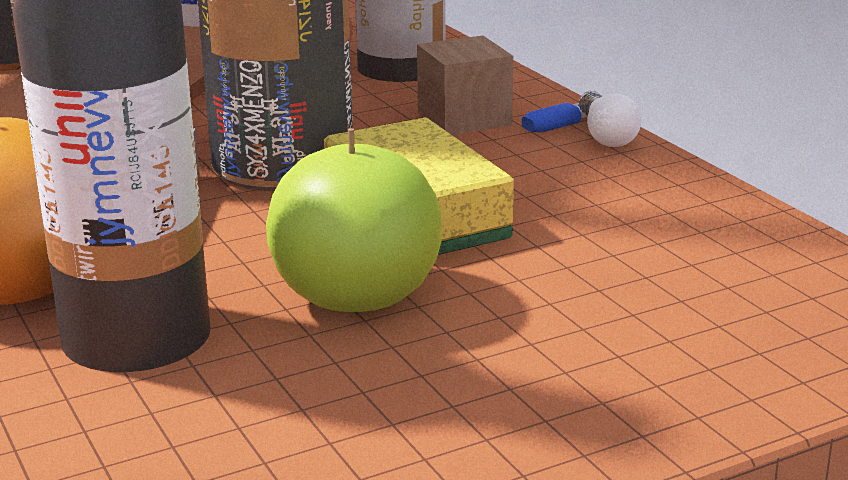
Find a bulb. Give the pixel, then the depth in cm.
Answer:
(611, 117), 71.8 cm

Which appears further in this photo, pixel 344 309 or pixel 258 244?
pixel 258 244

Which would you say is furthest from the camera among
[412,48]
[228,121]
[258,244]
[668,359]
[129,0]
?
[412,48]

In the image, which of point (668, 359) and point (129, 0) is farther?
point (668, 359)

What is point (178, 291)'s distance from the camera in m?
0.527

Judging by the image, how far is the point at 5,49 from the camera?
821mm

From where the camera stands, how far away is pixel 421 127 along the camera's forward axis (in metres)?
0.678

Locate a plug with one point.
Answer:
(552,117)

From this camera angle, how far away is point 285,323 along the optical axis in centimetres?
56.4

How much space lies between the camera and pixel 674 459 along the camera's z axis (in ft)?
1.555

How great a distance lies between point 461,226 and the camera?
0.618 metres

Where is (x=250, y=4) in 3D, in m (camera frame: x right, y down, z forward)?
(-0.081, -0.110, 0.641)

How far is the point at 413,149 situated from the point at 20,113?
0.818ft

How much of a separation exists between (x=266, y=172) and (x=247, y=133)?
22 millimetres

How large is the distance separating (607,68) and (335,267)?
2.855 metres

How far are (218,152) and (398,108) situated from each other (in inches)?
5.52

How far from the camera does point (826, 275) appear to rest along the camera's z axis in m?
0.598

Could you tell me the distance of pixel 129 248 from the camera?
50.8cm

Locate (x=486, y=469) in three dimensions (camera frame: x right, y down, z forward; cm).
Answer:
(2.1, 7.9, 47.0)
